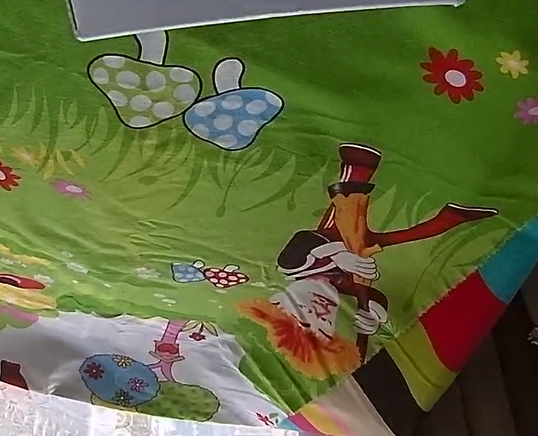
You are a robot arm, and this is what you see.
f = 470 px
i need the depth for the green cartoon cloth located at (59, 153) approximately 10.7 in
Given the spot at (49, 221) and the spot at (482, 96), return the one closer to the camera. the spot at (482, 96)
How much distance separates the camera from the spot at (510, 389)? approximately 18.0 in
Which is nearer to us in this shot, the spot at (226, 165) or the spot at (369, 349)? the spot at (226, 165)
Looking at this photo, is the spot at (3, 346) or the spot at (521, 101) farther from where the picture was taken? the spot at (3, 346)
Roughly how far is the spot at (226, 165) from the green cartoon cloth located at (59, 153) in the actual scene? approximately 4.1 in
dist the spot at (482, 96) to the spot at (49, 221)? approximately 11.9 in
